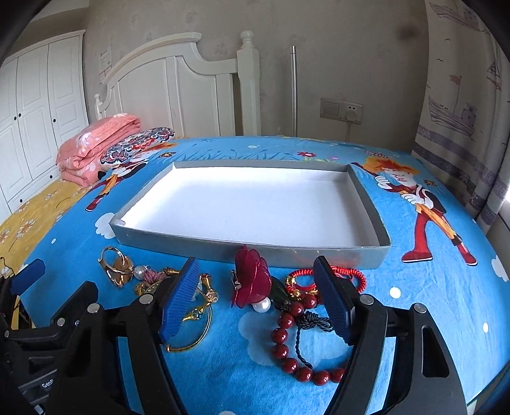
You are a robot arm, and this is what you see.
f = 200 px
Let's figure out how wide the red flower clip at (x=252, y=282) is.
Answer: 0.024 m.
